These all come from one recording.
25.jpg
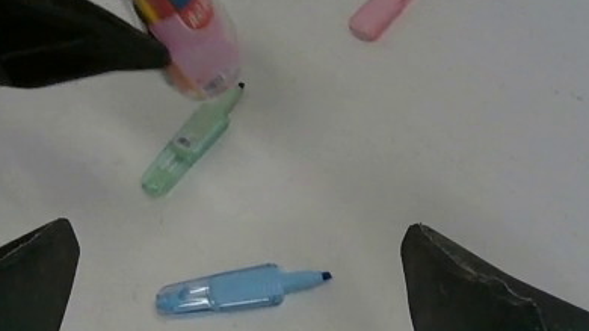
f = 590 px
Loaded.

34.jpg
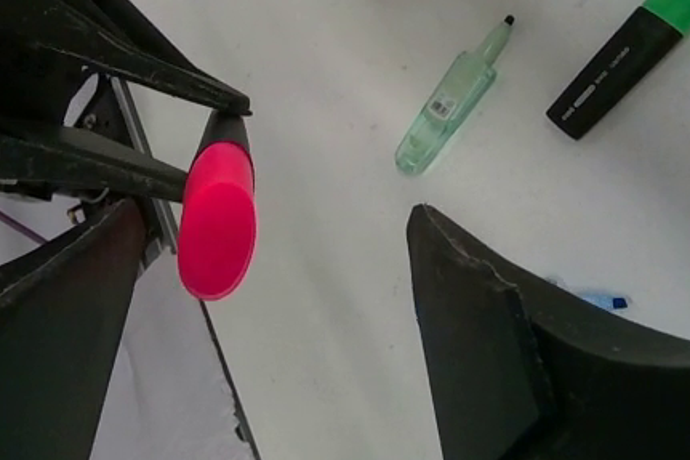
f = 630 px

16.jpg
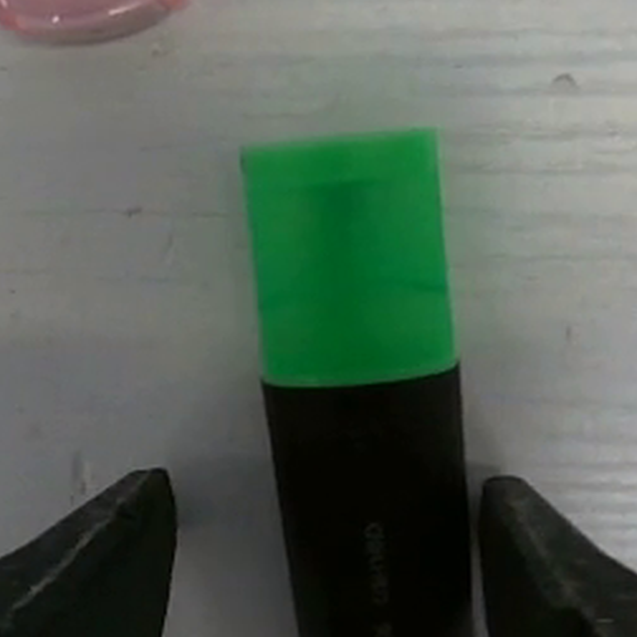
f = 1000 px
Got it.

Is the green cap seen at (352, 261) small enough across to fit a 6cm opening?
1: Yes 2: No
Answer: 1
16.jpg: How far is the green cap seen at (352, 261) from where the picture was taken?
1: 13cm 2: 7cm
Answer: 1
